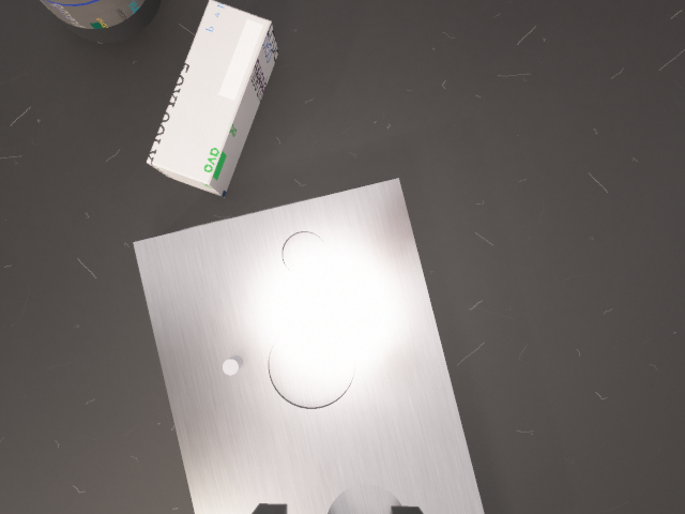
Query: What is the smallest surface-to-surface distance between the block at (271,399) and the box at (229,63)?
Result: 0.6 inches.
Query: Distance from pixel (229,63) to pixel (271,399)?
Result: 5.9 inches.
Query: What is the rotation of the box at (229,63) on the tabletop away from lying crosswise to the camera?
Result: 70°.
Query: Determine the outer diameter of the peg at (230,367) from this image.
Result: 0.3 inches.
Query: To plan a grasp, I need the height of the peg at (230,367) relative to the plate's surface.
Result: 0.5 inches.
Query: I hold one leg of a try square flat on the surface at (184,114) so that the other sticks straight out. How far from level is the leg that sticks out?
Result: 90°.
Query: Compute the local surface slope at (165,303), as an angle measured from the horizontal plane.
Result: 0°.
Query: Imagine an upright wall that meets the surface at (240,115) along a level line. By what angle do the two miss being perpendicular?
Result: 89°.
